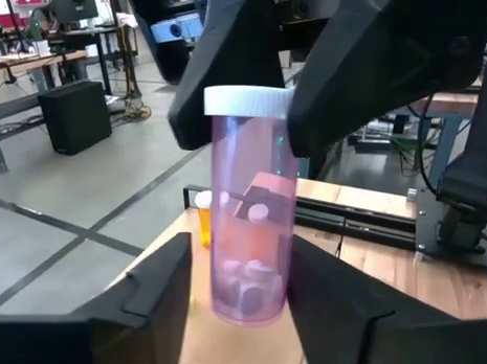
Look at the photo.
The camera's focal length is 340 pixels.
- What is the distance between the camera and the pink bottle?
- 88 mm.
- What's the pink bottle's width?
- 23 mm.
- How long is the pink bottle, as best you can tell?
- 63 mm.
